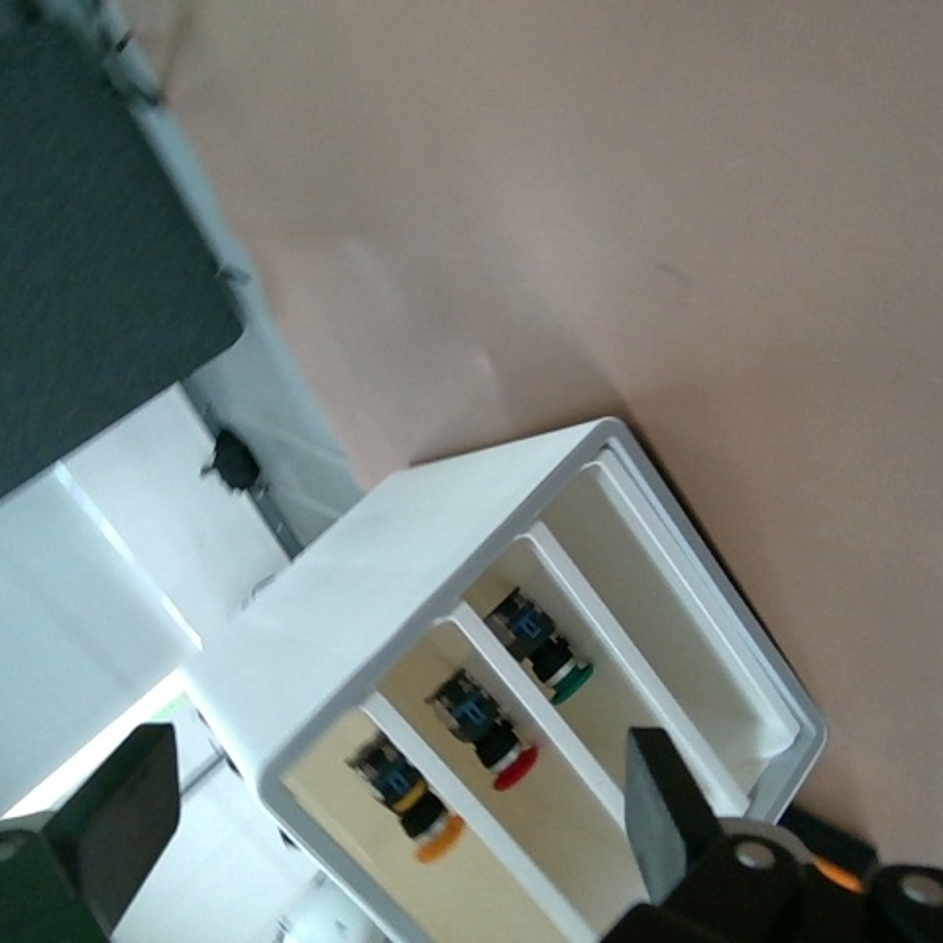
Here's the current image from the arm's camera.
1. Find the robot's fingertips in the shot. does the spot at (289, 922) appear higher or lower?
Lower.
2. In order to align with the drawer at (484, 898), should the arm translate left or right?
Right.
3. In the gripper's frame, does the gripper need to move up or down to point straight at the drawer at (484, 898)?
Down.
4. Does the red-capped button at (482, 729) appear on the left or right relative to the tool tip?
Right.
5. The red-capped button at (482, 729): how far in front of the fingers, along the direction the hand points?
32.0 centimeters.
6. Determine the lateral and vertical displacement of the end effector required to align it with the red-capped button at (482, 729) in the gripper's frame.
Right: 3.1 centimeters, down: 12.9 centimeters.
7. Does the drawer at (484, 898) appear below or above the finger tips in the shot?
Below.
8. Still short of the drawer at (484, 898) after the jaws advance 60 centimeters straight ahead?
No.
